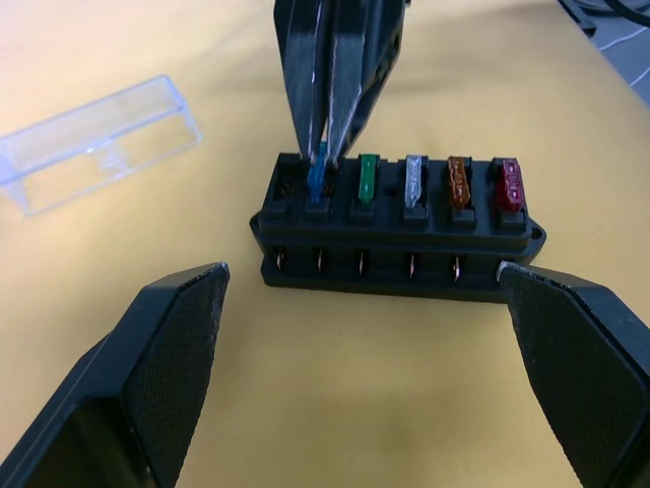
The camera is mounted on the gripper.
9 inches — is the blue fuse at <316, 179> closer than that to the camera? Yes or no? yes
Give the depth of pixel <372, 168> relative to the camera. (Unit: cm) Pixel <372, 168> sits about 14.2 centimeters away.
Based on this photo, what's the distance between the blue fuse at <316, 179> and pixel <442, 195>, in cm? About 4.5 centimeters.
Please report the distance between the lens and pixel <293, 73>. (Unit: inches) I'd estimate 4.4 inches.
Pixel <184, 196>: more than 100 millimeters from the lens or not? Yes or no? yes
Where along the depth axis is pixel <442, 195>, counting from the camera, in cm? Pixel <442, 195> sits about 14.2 centimeters away.
